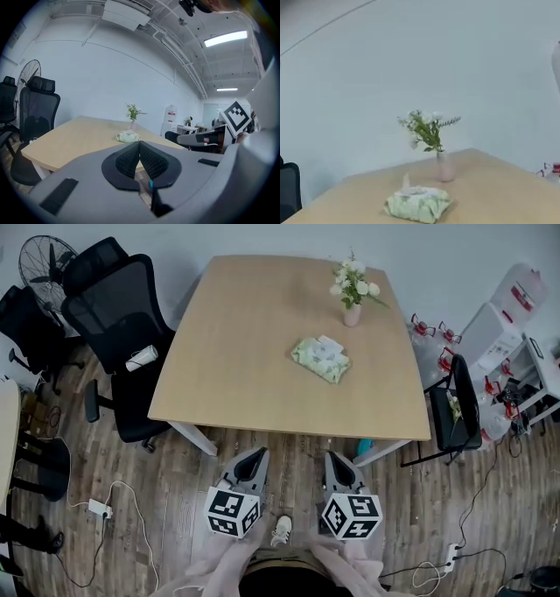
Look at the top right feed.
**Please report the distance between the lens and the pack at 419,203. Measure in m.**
The pack at 419,203 is at a depth of 0.360 m.

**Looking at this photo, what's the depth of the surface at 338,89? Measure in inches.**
Measured from the camera, the surface at 338,89 is 47.3 in away.

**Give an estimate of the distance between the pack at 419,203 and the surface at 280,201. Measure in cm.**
Measured in 3D, the distance from the pack at 419,203 to the surface at 280,201 is 101.0 cm.

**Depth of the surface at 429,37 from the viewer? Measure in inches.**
From the lens, the surface at 429,37 is about 49.5 in away.

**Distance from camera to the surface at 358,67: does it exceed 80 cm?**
Yep.

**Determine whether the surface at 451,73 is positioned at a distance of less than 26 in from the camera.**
Nope.

